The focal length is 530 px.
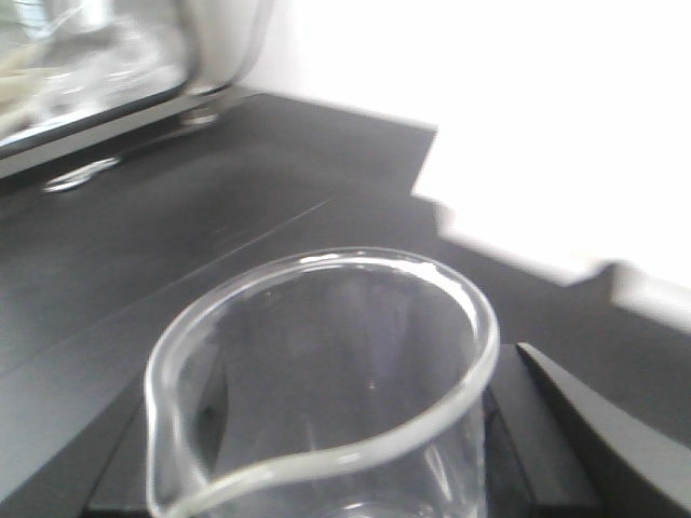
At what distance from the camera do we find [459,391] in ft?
0.28

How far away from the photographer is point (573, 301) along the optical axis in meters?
0.41

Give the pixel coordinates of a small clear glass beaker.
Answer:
[325,357]

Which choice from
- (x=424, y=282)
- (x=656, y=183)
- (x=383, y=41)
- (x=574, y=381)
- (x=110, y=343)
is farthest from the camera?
(x=383, y=41)

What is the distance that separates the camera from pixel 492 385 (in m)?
0.09

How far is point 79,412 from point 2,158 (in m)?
0.45

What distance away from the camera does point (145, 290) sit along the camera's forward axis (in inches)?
19.35

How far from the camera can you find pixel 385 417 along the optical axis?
0.13 metres

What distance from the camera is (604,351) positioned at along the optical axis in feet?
1.22

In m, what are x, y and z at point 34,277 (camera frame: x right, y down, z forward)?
(-0.306, 0.036, 0.529)

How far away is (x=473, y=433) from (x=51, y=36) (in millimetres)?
820

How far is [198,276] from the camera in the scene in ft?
1.65

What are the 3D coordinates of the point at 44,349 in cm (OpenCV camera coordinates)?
(-24.2, 8.7, 43.3)

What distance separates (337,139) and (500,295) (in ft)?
1.30

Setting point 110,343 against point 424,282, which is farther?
point 110,343

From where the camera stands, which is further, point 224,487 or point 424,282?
point 424,282

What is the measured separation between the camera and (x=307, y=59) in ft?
2.86

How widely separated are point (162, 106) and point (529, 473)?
829 mm
